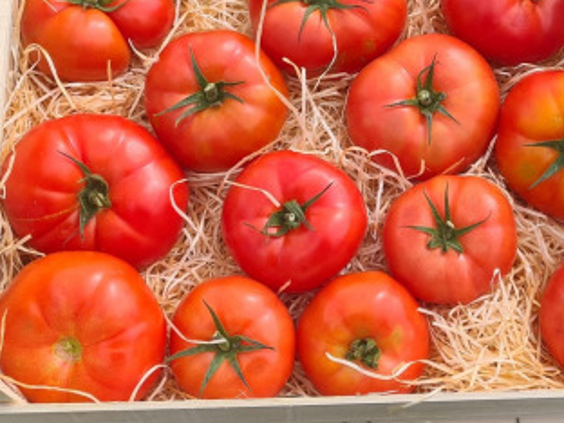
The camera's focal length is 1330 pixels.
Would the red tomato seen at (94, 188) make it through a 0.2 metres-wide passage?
yep
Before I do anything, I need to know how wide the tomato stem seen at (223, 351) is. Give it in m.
0.053 metres
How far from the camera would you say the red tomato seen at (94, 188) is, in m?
0.706 metres
